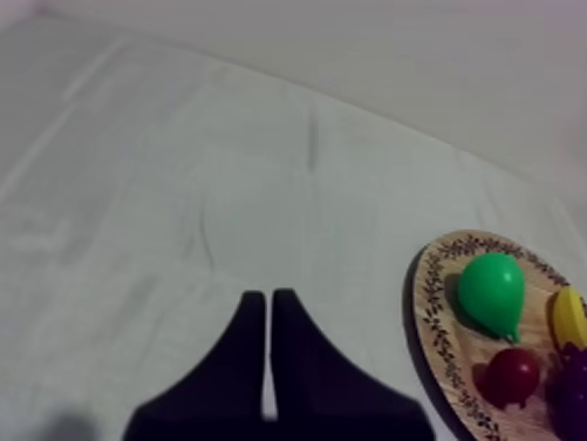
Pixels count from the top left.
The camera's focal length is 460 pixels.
With pixel (24, 174) as zero, what's the depth of pixel (387, 243)? Answer: 0.092 m
how far away is pixel (248, 187) from the camera in this shot Answer: 0.458 m
Guess how far pixel (257, 366) is from the lens. Answer: 0.089 m
What is the direct line distance between pixel (413, 237) and pixel (24, 174)? Answer: 0.404 m
Tell me how much more distant pixel (550, 169) is than pixel (413, 237). Answer: 0.223 m
How far does the camera sit from pixel (517, 46)? Answer: 0.575 m
